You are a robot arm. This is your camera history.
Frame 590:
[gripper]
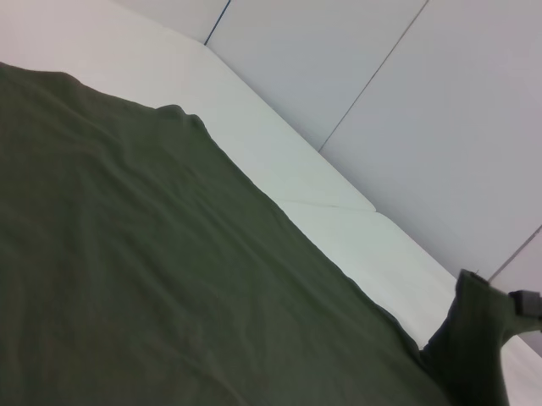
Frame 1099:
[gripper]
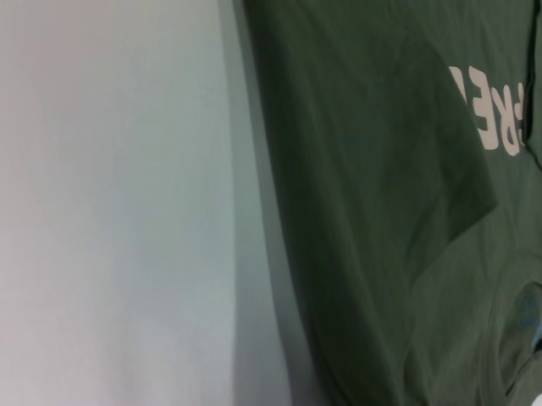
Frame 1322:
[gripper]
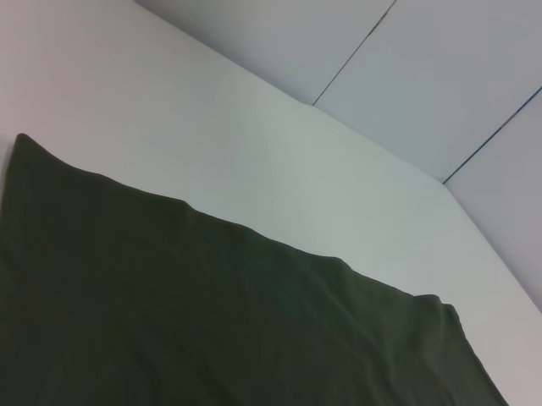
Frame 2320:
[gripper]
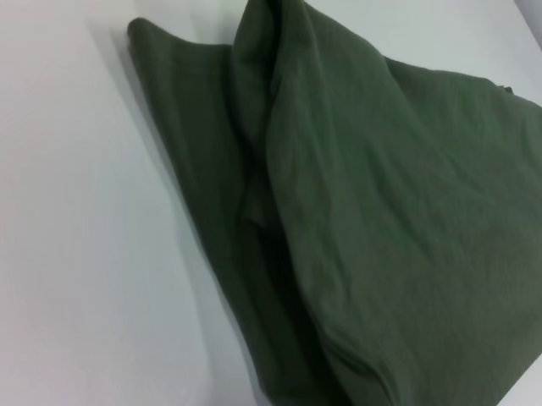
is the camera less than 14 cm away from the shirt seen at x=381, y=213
No.
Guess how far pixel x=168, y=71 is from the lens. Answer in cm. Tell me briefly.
Somewhere near 24.4 cm.
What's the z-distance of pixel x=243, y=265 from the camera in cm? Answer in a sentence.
The depth is 22.8 cm.
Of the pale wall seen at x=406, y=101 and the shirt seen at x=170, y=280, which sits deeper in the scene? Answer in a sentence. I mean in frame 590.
I'd go with the pale wall.
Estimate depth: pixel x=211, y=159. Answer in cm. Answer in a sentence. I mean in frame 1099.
That's 16.9 cm.
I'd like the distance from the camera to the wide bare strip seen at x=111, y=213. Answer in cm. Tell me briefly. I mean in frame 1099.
Maybe 14.2 cm.
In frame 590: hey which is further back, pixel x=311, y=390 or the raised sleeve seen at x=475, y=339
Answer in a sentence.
The raised sleeve seen at x=475, y=339 is deeper.
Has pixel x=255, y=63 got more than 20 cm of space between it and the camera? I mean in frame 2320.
Yes.
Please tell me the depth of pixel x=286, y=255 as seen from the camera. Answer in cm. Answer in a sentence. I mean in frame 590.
I'd estimate 51.2 cm.
